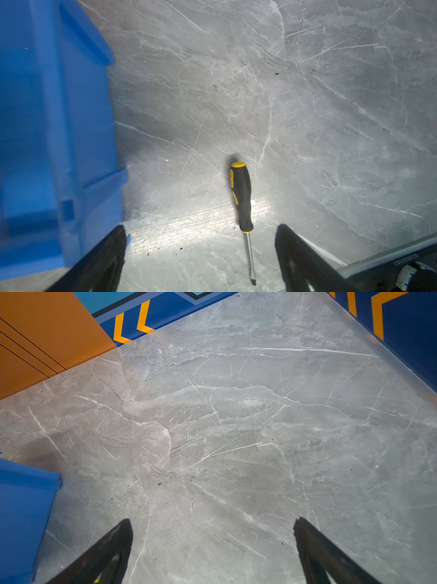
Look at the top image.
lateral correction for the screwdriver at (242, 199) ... right
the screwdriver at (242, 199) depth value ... 209 mm
